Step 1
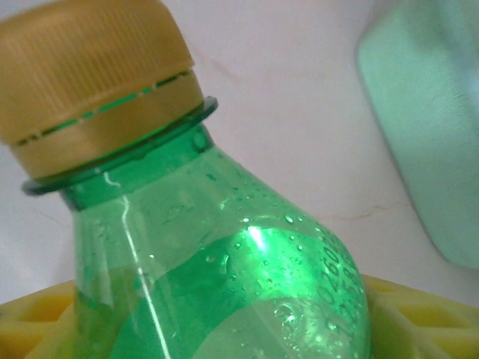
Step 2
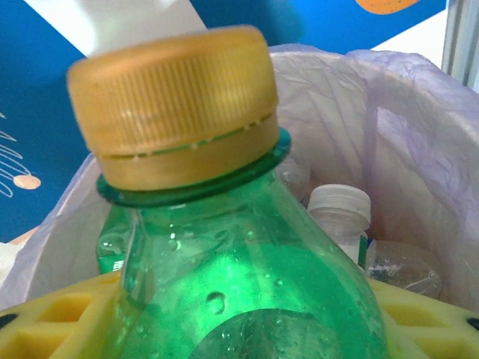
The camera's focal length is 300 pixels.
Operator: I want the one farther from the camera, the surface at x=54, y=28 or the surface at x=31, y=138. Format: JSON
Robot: {"estimate": "surface at x=31, y=138"}
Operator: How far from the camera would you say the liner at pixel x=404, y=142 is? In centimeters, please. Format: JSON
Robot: {"estimate_cm": 16.1}
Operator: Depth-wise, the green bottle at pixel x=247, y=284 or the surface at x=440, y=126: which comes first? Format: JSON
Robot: {"estimate": "green bottle at pixel x=247, y=284"}
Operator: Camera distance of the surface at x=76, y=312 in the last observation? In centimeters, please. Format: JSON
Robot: {"estimate_cm": 7.3}
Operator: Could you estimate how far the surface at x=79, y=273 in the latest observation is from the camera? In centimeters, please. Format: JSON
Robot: {"estimate_cm": 21.7}
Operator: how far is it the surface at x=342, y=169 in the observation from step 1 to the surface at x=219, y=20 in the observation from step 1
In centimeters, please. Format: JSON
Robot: {"estimate_cm": 15.2}
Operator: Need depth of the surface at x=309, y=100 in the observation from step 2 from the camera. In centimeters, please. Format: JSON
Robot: {"estimate_cm": 20.2}
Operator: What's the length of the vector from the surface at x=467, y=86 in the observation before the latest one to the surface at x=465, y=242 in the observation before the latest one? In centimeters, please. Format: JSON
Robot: {"estimate_cm": 11.4}
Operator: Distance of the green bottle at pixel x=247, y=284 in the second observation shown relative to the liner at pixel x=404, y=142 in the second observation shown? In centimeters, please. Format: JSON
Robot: {"estimate_cm": 14.3}
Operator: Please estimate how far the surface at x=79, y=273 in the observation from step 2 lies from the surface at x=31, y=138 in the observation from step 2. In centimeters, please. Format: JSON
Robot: {"estimate_cm": 25.0}
